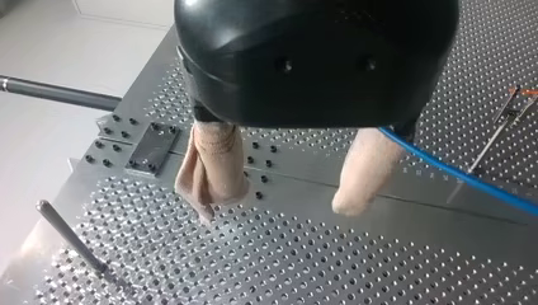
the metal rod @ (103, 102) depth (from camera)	698 mm
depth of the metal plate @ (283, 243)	521 mm
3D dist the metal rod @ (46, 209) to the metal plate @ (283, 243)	283 mm
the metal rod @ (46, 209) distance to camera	374 mm
